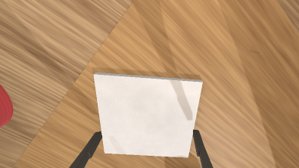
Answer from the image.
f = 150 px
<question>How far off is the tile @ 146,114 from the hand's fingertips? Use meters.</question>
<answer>It's 0.017 meters.</answer>
